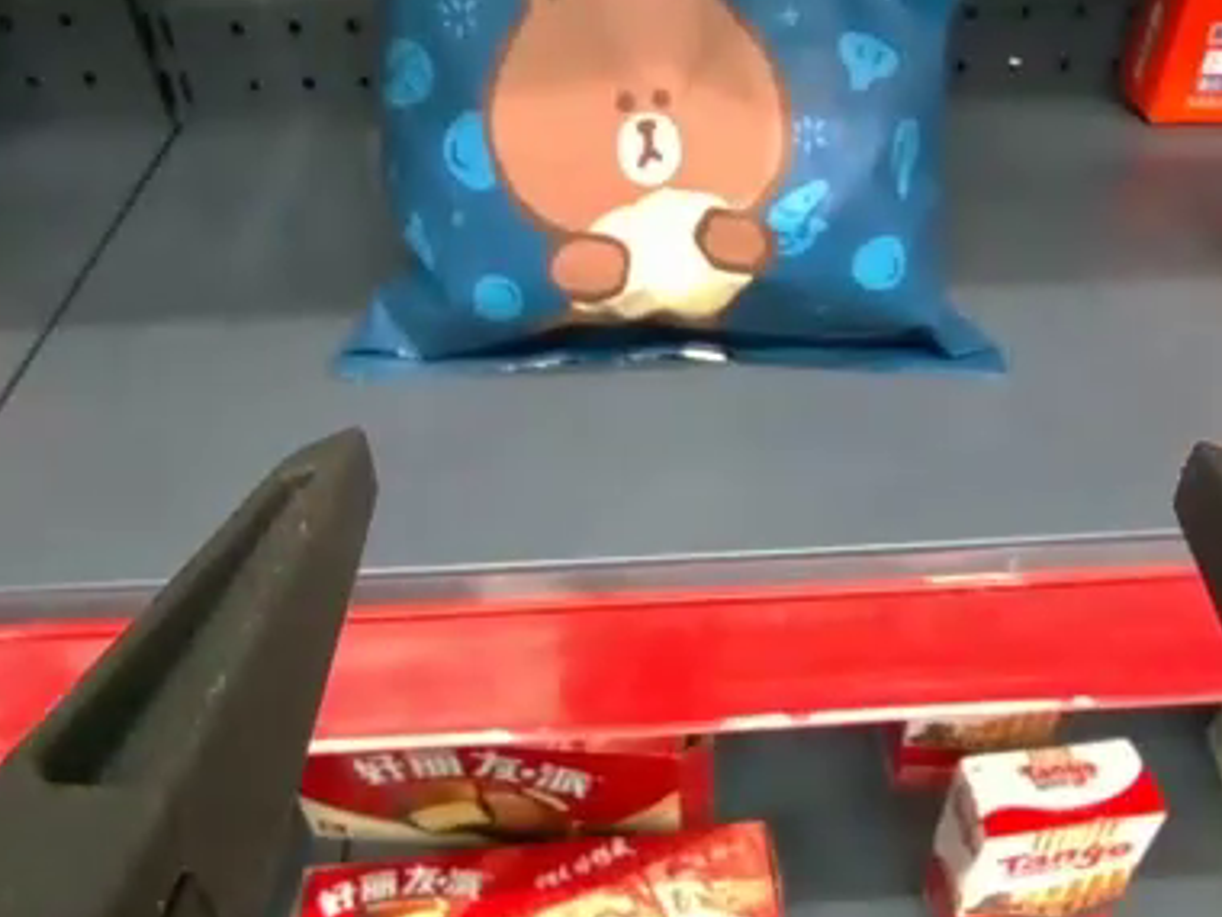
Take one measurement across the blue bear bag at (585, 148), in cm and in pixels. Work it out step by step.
Actual span ≈ 16.7 cm
Opposite edges: (384, 148), (937, 148)
Span in pixels = 937 − 384 = 553 px
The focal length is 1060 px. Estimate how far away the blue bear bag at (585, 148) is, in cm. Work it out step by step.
Depth = focal length × actual span / span in pixels = 1060 × 16.7 / 553 = 32.0 cm
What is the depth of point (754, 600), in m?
0.280
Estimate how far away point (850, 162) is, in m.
0.317
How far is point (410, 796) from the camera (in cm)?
63.3
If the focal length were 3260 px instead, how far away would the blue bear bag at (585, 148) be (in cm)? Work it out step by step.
Depth = focal length × actual span / span in pixels = 3260 × 16.7 / 553 = 98.4 cm
